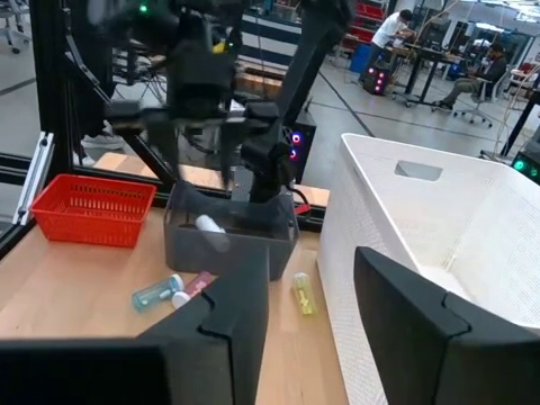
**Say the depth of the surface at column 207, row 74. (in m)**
It's about 0.383 m away.

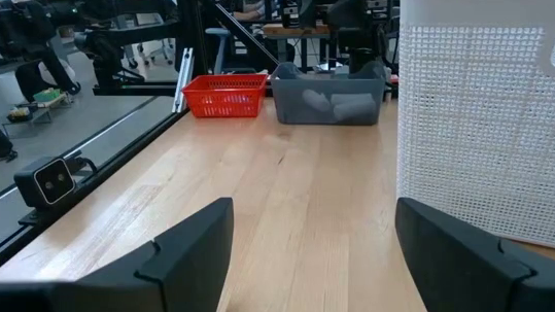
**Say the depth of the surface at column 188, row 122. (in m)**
It's about 0.616 m away.

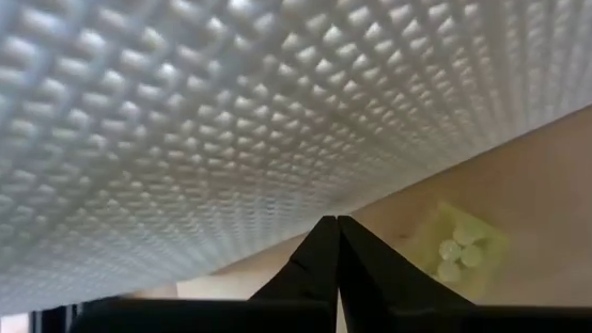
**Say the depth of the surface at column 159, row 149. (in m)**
It's about 0.066 m away.

